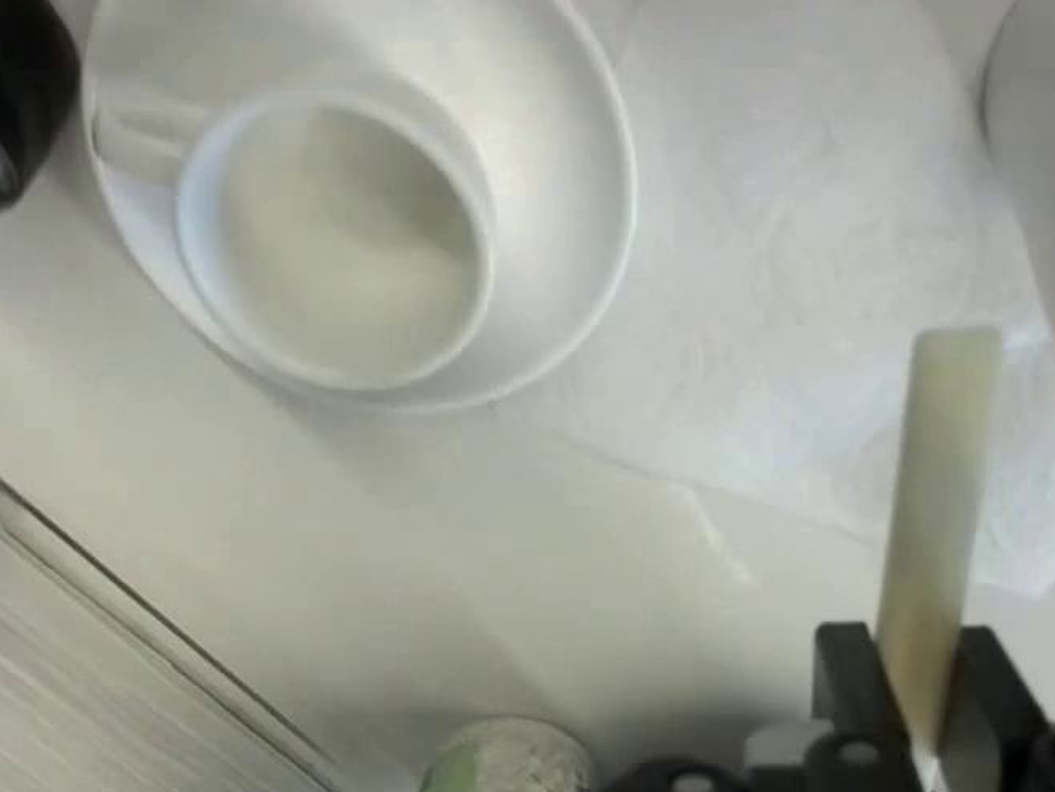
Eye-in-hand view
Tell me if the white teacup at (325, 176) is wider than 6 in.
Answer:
No
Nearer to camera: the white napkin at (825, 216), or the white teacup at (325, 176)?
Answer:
The white teacup, by the look of it.
